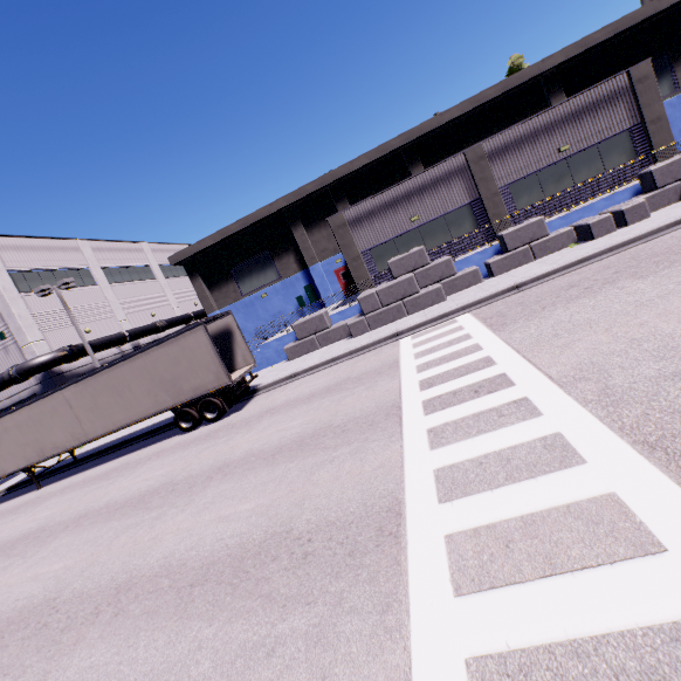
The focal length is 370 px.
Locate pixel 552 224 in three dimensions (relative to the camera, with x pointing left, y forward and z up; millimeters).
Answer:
(-10393, 18439, 5723)

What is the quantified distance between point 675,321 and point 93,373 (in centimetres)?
1895

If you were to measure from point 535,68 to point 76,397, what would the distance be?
32870mm

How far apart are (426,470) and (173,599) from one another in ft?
13.7

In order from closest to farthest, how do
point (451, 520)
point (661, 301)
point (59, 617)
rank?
point (451, 520), point (59, 617), point (661, 301)

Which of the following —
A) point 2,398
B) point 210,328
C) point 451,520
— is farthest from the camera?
point 2,398

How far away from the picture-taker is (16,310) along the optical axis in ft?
77.5

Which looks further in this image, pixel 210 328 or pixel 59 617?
pixel 210 328

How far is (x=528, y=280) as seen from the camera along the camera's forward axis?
1466 cm

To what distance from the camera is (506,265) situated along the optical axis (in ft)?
59.8

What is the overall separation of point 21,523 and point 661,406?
18.6 metres

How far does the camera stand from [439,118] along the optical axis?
26.0m

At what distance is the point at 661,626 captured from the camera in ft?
9.20

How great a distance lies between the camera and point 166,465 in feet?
41.0

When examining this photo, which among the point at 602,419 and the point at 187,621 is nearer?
the point at 187,621

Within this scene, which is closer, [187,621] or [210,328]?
[187,621]

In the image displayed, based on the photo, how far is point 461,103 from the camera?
25629mm

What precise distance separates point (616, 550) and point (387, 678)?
2313 millimetres

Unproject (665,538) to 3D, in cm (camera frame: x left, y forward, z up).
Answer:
(-285, 339, -174)

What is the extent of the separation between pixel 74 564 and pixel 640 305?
13.6 metres

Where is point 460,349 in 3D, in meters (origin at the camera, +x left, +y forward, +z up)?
(-3.46, 10.90, -0.24)

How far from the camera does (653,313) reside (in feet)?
25.5

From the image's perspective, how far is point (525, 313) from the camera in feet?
37.9
